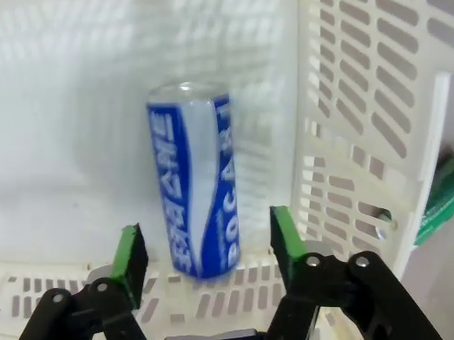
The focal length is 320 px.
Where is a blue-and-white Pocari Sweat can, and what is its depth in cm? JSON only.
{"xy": [193, 175], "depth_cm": 18.8}
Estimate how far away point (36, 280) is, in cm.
23.2
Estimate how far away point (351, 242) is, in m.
0.168
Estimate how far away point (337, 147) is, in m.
0.185
